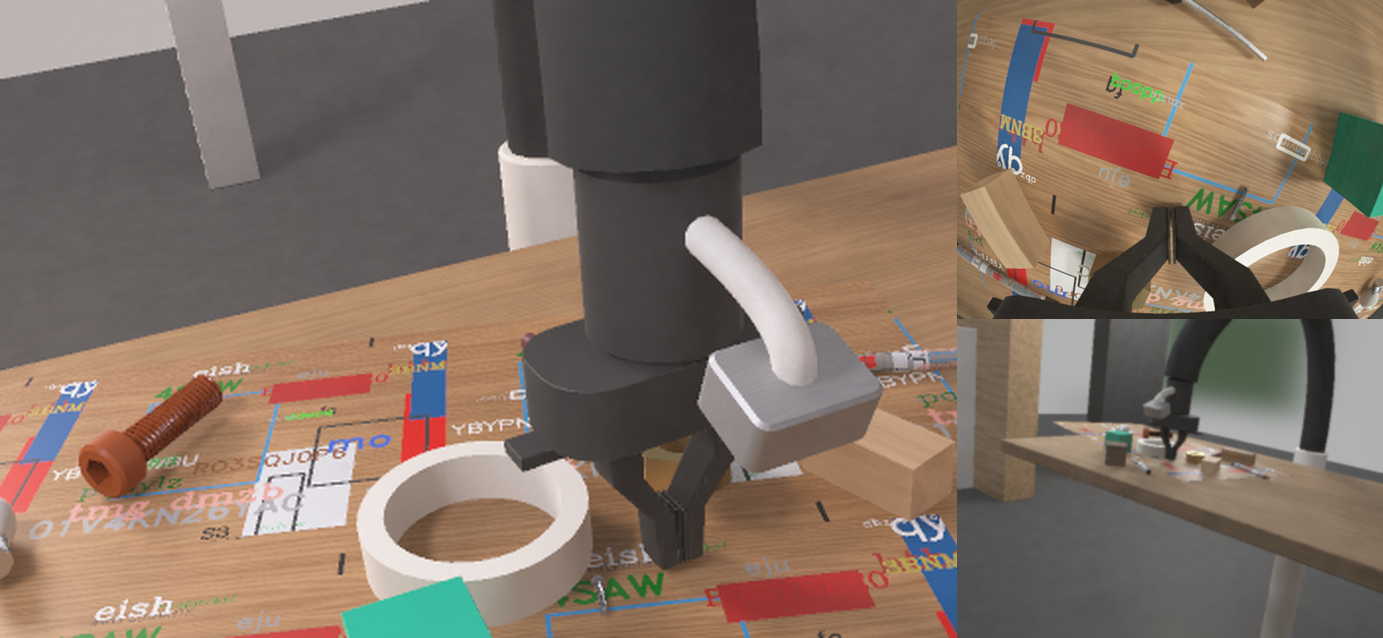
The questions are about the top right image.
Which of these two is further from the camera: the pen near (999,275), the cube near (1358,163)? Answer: pen
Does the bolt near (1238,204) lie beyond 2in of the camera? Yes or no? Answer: Yes
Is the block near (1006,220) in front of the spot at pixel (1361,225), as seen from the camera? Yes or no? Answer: Yes
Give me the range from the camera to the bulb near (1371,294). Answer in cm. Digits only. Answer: 15.9
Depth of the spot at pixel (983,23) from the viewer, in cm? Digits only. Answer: 7.8
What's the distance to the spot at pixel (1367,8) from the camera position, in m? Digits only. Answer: 0.077
